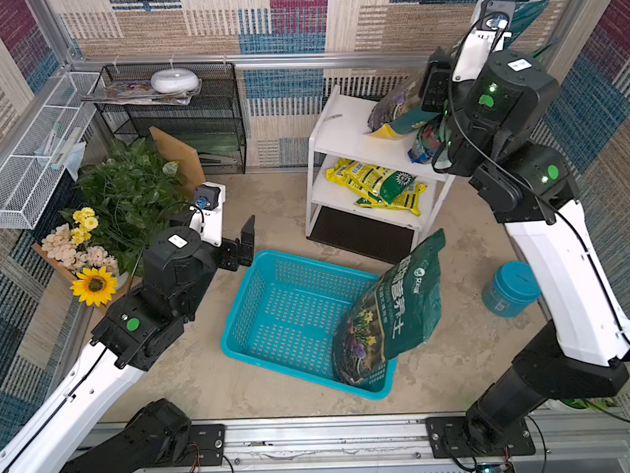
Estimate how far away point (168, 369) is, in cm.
84.9
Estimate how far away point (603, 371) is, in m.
0.403
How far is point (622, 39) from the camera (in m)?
0.753
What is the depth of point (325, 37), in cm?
92.8
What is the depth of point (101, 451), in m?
0.548
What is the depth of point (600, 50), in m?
0.806
